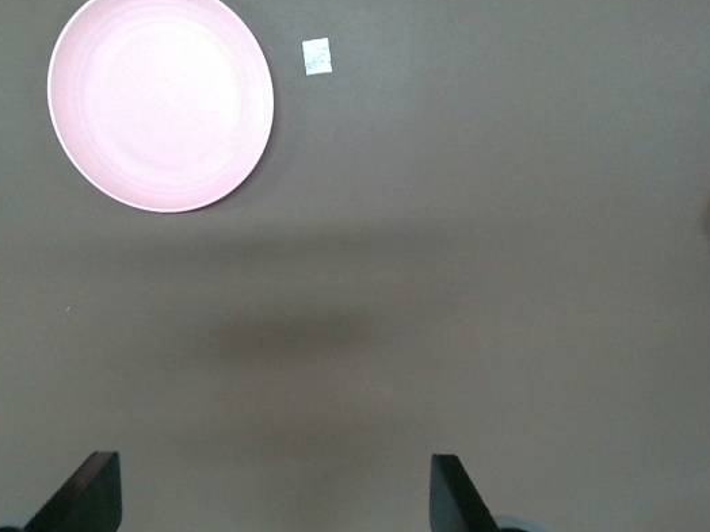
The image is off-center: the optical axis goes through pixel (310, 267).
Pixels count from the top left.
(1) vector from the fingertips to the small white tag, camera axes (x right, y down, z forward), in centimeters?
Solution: (1.6, -26.2, 31.8)
